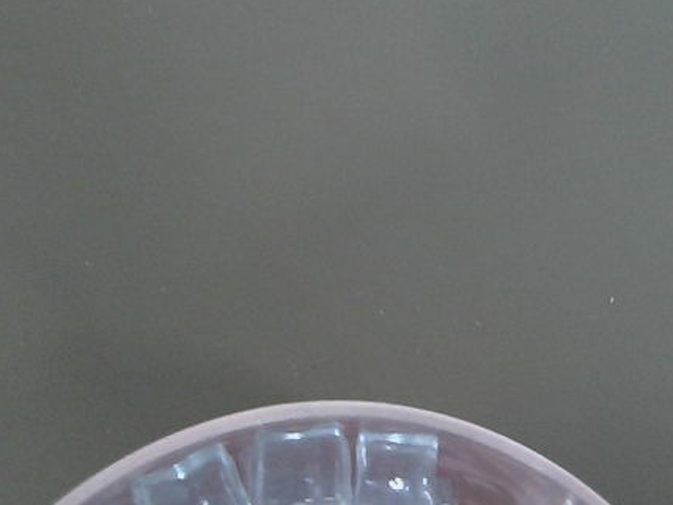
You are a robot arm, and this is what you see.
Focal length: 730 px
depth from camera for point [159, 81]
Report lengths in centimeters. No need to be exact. 29 centimeters from the camera.
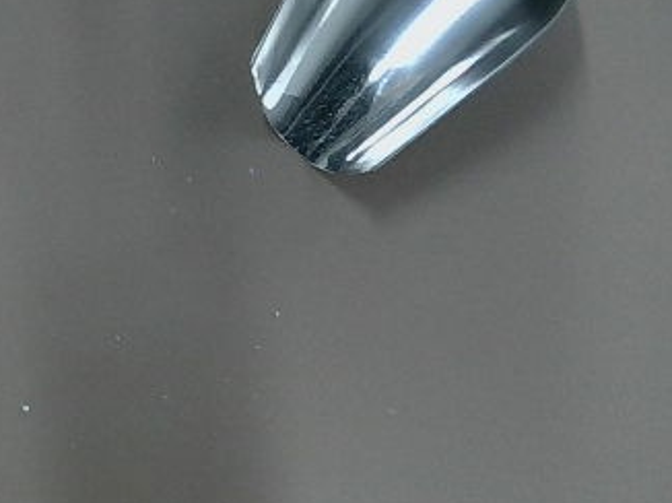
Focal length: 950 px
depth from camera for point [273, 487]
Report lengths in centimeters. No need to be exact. 40 centimeters from the camera.
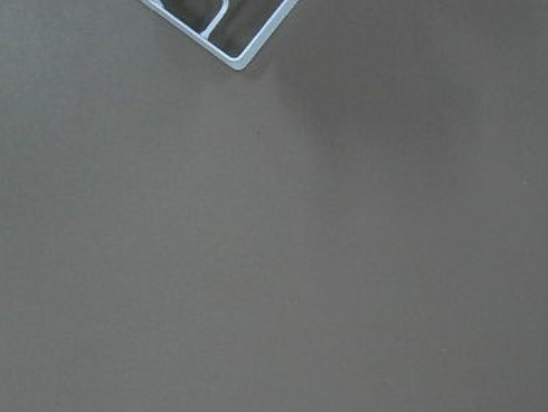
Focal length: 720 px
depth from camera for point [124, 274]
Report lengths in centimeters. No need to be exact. 41 centimeters from the camera.
